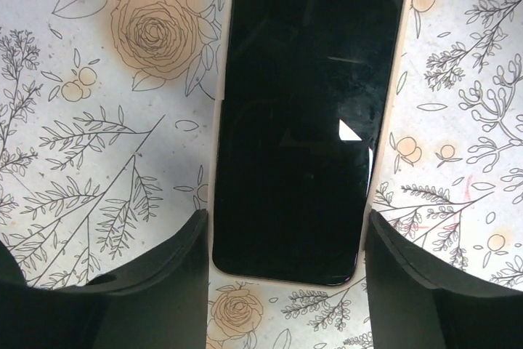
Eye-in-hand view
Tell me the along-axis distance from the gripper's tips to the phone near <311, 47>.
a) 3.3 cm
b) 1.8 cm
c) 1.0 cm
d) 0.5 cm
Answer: a
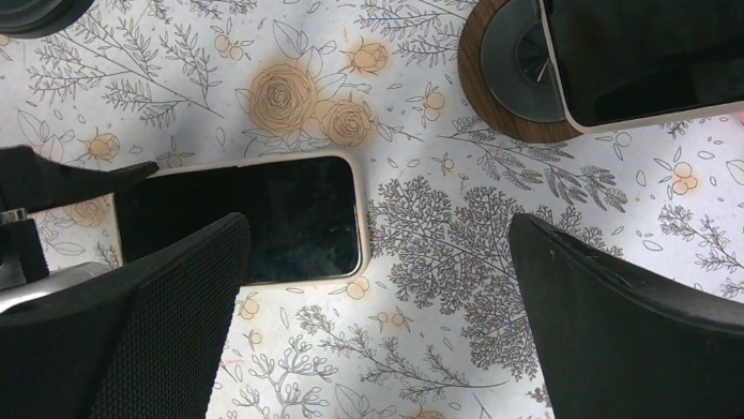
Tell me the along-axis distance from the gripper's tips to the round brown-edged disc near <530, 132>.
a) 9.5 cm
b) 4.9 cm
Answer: a
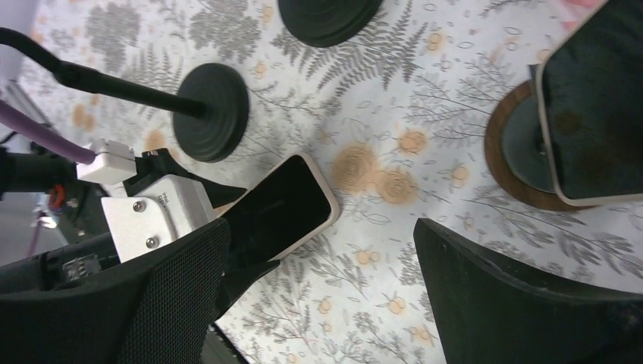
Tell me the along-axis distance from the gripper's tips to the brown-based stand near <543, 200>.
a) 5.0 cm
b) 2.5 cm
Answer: a
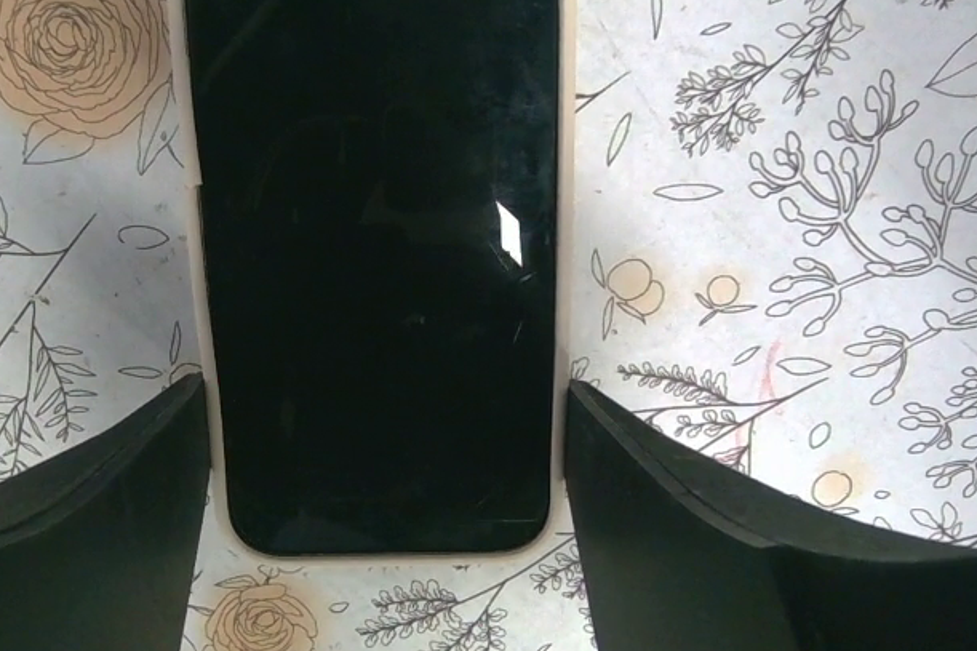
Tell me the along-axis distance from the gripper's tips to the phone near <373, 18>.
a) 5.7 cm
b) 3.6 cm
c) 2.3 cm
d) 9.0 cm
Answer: b
